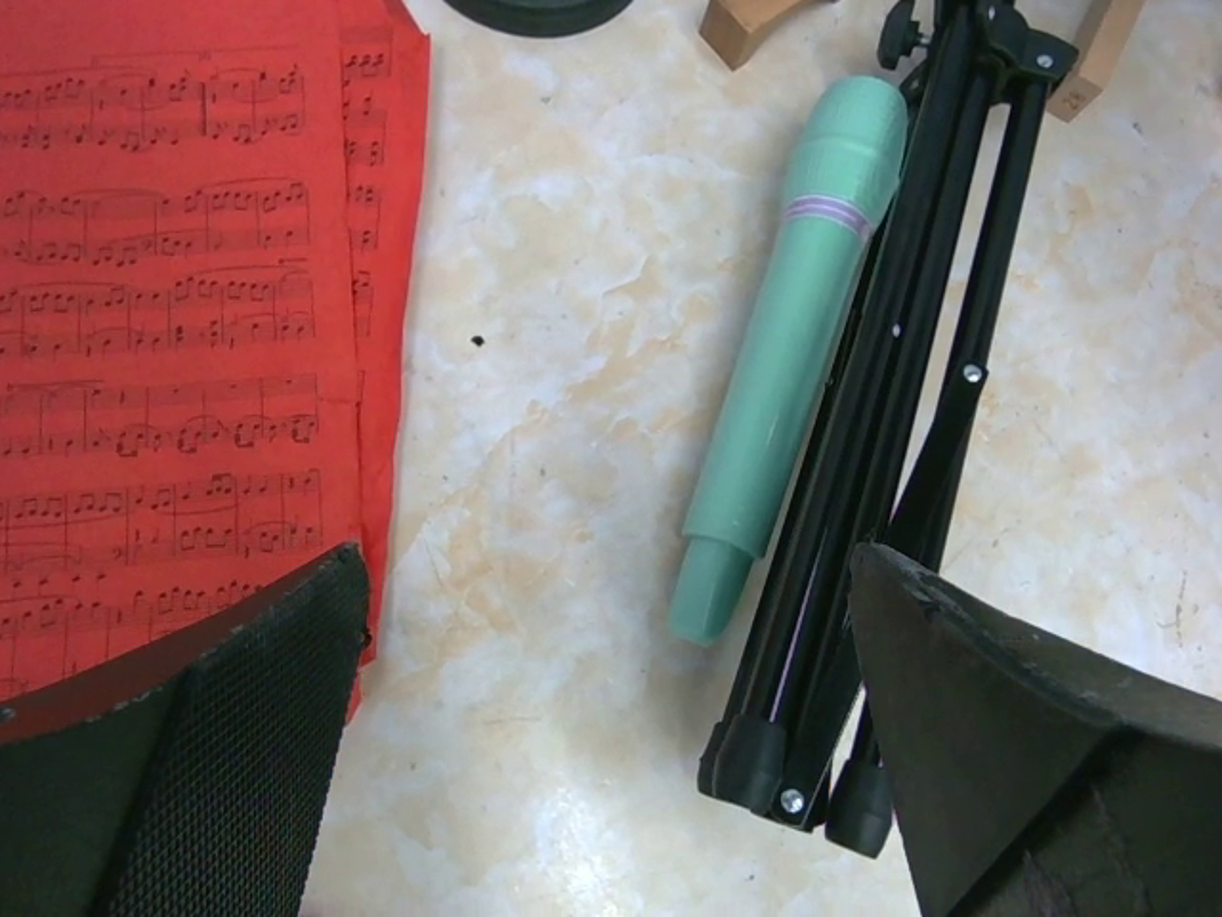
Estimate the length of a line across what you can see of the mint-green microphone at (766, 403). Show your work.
Actual span ≈ 23.2 cm
Edge pixels: (688, 639), (875, 79)
Span in pixels = √((875 - 688)² + (639 - 79)²) = 590 px
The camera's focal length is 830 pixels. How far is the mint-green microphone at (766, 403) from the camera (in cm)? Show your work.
Depth = focal length × actual span / span in pixels = 830 × 23.2 / 590 = 32.6 cm
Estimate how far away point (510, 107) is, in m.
0.352
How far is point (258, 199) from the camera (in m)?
0.319
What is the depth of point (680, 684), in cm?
30.8
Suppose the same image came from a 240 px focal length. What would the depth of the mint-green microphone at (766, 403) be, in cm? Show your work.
Depth = focal length × actual span / span in pixels = 240 × 23.2 / 590 = 9.4 cm
